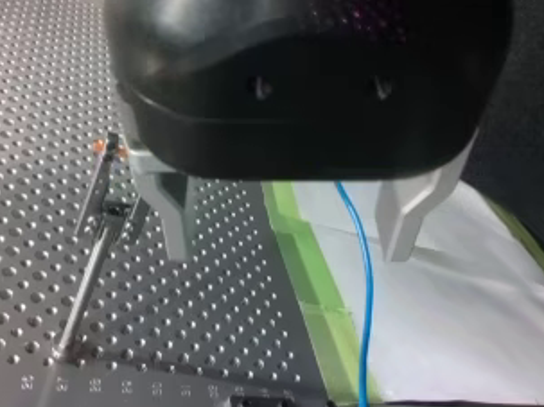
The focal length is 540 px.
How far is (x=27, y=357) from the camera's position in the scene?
1.077ft

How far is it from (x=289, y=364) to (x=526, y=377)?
10.90 inches

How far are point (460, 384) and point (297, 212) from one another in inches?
8.99

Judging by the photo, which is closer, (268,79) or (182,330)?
(268,79)

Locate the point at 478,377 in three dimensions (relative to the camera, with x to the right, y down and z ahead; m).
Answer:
(0.192, 0.162, 0.514)

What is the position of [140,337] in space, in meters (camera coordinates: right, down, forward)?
(-0.092, 0.094, 0.376)

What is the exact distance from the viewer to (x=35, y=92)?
0.545 m

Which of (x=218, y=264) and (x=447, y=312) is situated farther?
(x=447, y=312)

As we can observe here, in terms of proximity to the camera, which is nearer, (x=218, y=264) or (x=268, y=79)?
(x=268, y=79)

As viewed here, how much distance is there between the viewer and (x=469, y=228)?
75.5 cm

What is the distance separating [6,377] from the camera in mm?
314

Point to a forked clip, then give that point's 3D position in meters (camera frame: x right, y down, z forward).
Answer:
(103, 194), at (-0.083, -0.004, 0.266)

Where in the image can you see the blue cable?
(368,285)

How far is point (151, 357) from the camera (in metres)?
0.370

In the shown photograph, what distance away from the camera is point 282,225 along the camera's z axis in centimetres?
55.8

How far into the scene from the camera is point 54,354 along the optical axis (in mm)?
336

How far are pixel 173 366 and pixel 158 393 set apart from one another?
24 millimetres

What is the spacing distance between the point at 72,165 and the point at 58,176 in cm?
2.2

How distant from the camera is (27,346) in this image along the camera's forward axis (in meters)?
0.336
